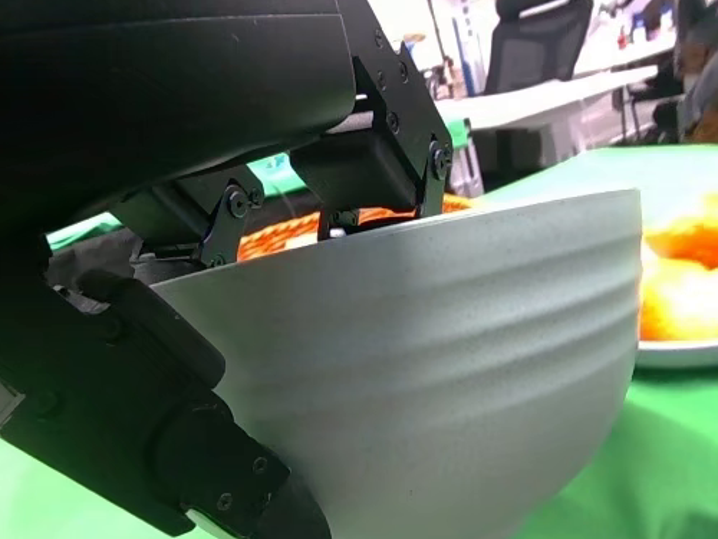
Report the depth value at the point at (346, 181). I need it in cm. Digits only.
10.5

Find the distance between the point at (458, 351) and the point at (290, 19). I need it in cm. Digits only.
5.9

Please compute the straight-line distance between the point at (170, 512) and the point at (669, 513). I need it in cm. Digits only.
22.6

